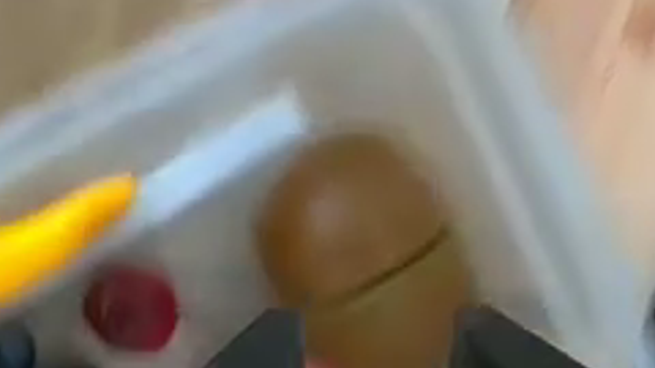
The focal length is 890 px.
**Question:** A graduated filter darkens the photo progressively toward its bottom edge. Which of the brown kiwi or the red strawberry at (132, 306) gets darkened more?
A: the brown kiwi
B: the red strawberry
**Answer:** B: the red strawberry

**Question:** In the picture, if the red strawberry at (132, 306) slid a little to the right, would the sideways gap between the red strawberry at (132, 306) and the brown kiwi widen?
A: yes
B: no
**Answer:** B: no

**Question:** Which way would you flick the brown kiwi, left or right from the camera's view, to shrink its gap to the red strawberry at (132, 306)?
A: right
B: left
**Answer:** B: left

